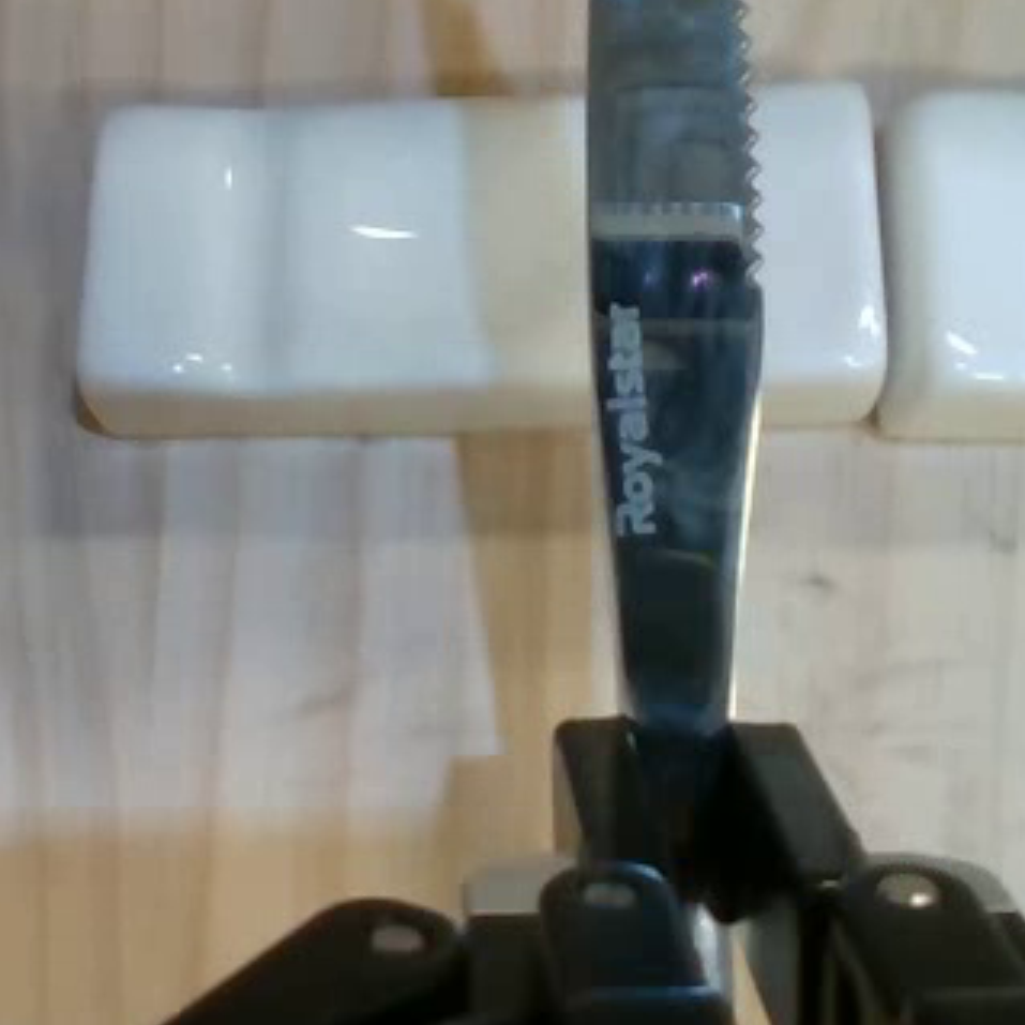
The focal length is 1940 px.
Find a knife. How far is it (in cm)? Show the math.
Pixel: (666, 104)
Edge pixels: (588, 235), (755, 228)
Size in pixels = sqrt((755 - 588)^2 + (235 - 228)^2) = 167 px
True size: about 1.5 cm
Depth = focal length * true size / size in pixels = 1940 * 1.5 / 167 = 17.4 cm
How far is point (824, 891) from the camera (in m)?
0.14
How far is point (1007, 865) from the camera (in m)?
0.25
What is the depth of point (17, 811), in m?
0.27
